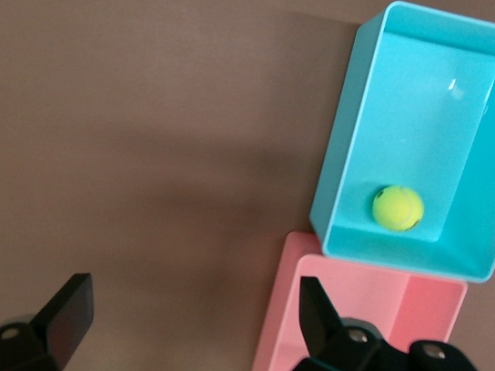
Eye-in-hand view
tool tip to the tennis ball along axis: 329 mm
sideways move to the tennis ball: right: 265 mm
